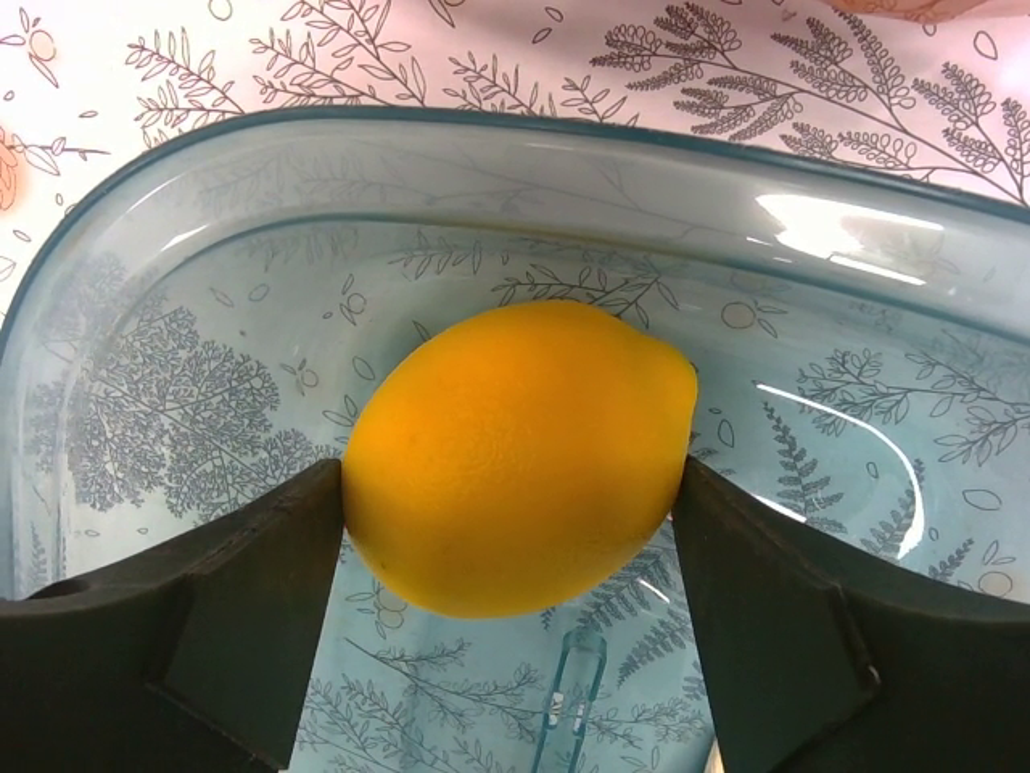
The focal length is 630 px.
1. How much is the width of the lemon?
A. 3.2 cm
B. 6.6 cm
B.
2. Find the distance between the lemon and the camera.
A. 20.7 cm
B. 12.1 cm
C. 7.0 cm
B.
